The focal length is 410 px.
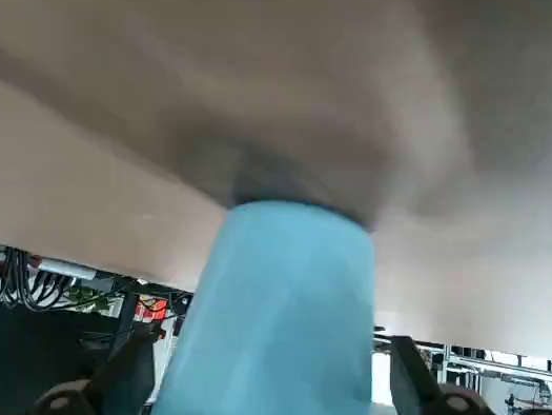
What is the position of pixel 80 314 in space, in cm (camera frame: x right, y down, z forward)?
(-52.2, 28.6, 111.0)

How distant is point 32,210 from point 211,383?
20.6 cm

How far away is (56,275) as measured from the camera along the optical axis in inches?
27.32

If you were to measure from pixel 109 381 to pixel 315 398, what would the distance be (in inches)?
2.20

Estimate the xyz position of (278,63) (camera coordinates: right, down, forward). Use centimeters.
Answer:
(0.0, -2.4, 6.8)

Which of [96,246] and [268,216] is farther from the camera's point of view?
[96,246]

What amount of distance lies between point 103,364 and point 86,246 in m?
0.902

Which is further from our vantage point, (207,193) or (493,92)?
(207,193)

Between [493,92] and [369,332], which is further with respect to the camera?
[369,332]

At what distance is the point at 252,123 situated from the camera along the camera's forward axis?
91 millimetres

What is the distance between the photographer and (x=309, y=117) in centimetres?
8.3

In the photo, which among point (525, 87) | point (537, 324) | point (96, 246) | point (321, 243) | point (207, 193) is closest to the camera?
point (525, 87)

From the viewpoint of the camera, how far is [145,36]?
6.9cm

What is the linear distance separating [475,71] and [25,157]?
152 mm

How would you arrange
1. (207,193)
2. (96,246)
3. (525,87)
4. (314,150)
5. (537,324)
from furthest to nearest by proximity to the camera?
(96,246) → (537,324) → (207,193) → (314,150) → (525,87)

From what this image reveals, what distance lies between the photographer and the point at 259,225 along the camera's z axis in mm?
130

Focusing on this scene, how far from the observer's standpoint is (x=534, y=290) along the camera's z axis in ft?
0.656

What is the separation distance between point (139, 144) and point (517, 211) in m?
0.107

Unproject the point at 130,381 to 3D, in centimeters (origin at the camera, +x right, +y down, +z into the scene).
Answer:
(-4.4, 5.3, 12.5)

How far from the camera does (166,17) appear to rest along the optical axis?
63mm

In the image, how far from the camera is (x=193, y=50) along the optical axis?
70 millimetres

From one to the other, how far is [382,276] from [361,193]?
14.0cm

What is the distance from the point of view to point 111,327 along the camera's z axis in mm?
1183
